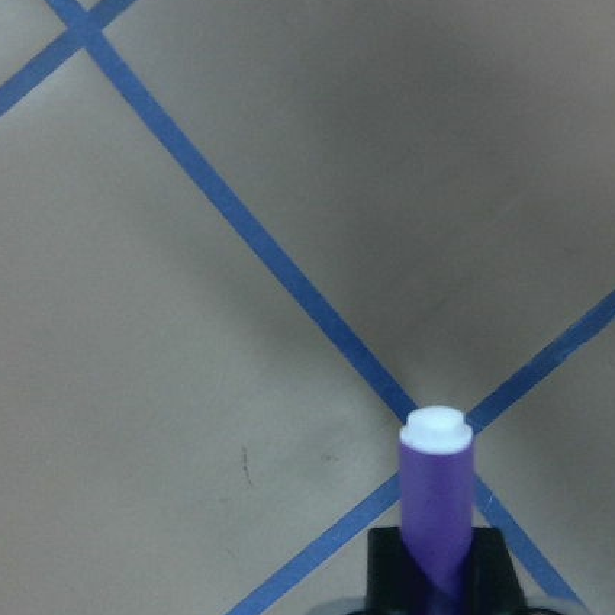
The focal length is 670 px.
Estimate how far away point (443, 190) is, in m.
0.295
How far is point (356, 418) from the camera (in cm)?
29.7
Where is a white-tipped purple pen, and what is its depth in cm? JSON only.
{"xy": [438, 475], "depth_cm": 14.7}
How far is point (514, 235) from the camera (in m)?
0.296
